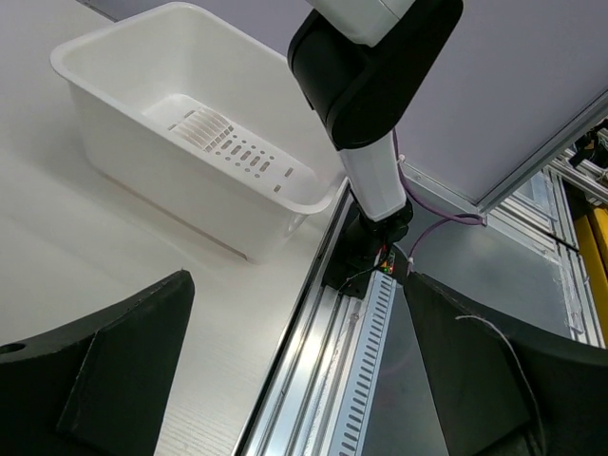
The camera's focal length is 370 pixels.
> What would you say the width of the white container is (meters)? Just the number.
0.341
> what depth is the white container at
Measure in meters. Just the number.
0.627
